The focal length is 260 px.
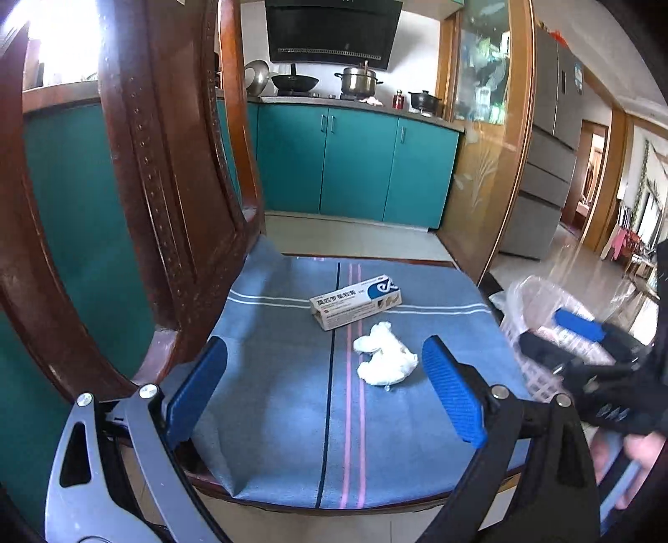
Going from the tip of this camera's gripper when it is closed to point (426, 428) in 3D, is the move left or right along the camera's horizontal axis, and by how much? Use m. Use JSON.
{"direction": "right", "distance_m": 0.120}

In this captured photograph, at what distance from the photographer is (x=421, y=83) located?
1.598m

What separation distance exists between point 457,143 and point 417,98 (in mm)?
514

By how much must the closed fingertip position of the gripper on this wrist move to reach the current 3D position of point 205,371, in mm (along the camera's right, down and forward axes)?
(-46, 4, -44)

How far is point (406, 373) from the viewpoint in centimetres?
28.1

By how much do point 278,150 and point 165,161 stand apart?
152.1cm

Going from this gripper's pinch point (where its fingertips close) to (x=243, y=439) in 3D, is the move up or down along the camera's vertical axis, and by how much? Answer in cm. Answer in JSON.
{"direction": "down", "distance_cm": 14.3}

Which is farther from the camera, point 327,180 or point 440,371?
point 327,180

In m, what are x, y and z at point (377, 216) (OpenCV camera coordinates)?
(0.381, -0.388, 1.799)

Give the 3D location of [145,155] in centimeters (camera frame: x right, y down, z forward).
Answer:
(-15.4, -9.8, 16.3)

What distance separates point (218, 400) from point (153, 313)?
12.7cm

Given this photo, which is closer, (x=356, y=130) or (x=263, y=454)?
(x=263, y=454)

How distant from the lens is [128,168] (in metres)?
0.151

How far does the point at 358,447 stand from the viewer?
0.728 ft

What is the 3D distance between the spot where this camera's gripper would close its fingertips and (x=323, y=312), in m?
0.242

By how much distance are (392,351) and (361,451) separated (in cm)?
13.0

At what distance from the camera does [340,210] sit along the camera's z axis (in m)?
1.782

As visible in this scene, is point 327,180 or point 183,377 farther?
point 327,180

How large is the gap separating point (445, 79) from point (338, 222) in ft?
5.064

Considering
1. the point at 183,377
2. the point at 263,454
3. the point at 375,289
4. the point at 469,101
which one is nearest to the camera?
the point at 183,377

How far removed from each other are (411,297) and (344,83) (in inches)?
68.20

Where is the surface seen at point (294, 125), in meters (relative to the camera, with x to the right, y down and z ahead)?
(-0.191, -0.924, 1.451)

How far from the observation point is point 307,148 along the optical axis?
153.5 cm

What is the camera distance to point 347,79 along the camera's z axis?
144.0 centimetres

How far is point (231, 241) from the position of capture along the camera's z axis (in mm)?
328

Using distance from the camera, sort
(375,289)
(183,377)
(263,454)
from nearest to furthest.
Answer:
(183,377)
(263,454)
(375,289)

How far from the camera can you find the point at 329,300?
1.281 feet
